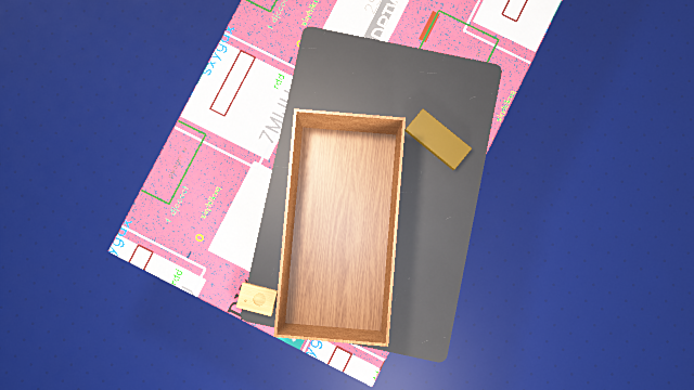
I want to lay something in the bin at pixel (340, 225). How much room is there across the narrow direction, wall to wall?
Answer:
About 16cm
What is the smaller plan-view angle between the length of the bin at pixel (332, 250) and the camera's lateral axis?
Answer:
About 85°
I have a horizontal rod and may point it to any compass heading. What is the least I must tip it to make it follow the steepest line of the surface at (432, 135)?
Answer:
About 0°
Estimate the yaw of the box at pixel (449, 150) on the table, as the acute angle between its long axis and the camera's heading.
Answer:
About 51°
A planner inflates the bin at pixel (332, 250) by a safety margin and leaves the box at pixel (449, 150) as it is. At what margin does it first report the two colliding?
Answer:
About 1cm
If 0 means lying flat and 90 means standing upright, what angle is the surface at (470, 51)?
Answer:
About 0°
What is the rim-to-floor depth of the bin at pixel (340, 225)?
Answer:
About 13cm
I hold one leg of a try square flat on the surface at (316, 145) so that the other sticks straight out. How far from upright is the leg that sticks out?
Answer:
About 0°
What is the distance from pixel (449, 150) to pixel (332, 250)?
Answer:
About 27cm
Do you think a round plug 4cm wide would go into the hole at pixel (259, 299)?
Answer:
No
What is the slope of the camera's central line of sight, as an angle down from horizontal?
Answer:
About 86°
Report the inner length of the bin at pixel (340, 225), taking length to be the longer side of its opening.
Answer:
About 34cm
